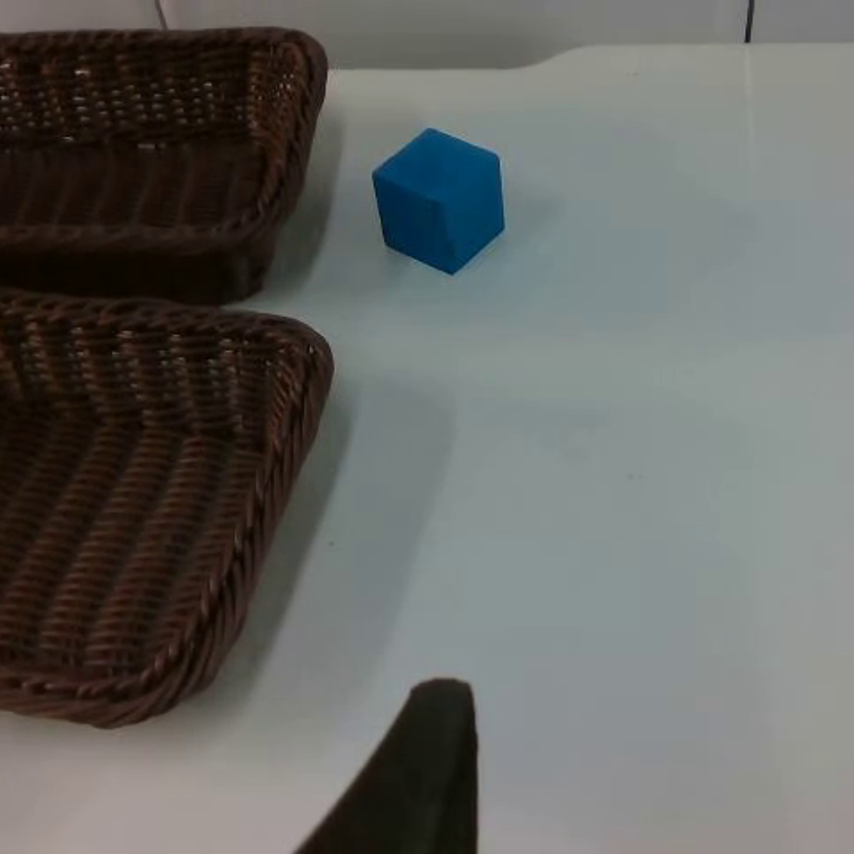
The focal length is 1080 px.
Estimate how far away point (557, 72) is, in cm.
71.2
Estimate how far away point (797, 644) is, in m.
0.43
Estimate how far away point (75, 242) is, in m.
0.52
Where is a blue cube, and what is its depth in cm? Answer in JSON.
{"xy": [440, 187], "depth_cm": 55.6}
